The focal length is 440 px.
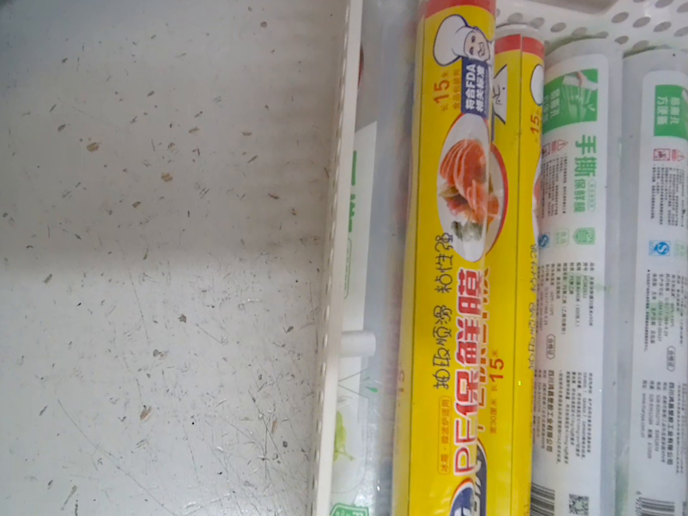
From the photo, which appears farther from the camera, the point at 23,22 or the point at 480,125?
the point at 23,22

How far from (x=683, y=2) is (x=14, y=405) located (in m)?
0.436

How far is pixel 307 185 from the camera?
0.945 feet

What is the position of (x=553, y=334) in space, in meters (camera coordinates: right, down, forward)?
(0.124, 0.044, 0.271)

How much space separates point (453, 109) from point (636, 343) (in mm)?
174

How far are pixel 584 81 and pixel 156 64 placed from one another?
0.261 m

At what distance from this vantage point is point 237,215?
0.894ft

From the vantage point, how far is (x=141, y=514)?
232 millimetres

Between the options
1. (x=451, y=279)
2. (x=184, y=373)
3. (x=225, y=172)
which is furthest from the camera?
(x=225, y=172)

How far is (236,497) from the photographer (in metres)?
0.246

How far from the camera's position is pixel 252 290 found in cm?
26.7

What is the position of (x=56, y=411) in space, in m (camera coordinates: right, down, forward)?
(-0.163, 0.081, 0.229)

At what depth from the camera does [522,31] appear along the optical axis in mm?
292

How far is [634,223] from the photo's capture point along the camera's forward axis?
286 mm

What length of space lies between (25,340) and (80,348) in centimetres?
2.9

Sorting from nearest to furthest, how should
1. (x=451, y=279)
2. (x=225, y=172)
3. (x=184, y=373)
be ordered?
(x=451, y=279), (x=184, y=373), (x=225, y=172)

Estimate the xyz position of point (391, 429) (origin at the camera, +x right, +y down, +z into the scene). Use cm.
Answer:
(2.5, 8.7, 23.1)

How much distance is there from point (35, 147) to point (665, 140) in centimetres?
37.8

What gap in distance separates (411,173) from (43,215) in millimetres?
209

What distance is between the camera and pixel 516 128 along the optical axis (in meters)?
0.283

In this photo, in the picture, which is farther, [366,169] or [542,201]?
[542,201]

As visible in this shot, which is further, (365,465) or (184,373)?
(184,373)

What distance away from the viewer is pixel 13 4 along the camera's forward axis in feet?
0.853
